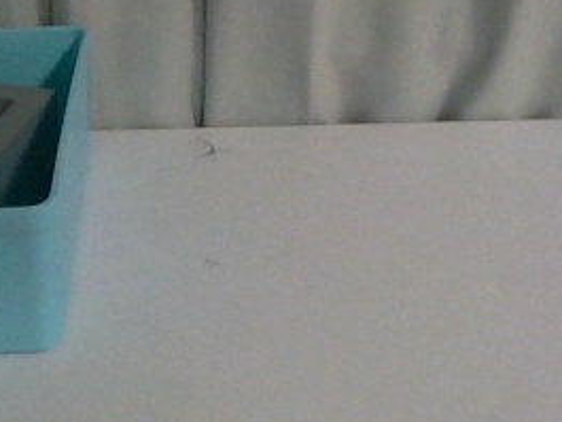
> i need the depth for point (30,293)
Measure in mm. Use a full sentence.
In this image, the depth of point (30,293) is roughly 435 mm.
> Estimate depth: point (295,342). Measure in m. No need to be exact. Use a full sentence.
Point (295,342) is at a depth of 0.49 m.
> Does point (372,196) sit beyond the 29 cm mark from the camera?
yes
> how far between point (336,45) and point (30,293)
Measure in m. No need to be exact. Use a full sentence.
Between point (336,45) and point (30,293), the distance is 0.34 m.
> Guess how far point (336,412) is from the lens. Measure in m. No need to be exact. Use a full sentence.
From the viewpoint of this photo, point (336,412) is 0.45 m away.
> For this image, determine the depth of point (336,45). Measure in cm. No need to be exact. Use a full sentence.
The estimated depth of point (336,45) from the camera is 67 cm.
